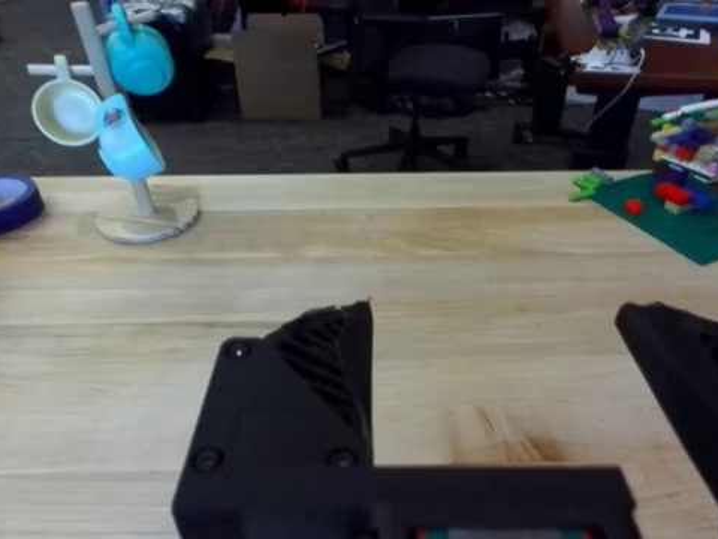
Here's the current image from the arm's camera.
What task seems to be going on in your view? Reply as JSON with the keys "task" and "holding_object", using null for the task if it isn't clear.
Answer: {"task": null, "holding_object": false}
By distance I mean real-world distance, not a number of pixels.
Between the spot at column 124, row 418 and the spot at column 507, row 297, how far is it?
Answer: 31.2 centimetres
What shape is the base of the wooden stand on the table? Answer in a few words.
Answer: Round and flat
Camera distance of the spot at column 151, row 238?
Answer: 54.4 centimetres
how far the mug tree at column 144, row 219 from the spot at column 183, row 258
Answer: 8.0 centimetres
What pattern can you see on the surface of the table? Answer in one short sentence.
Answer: The tabletop has a light wood grain with streaks running across it.
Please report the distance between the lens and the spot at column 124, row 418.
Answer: 36.9 centimetres
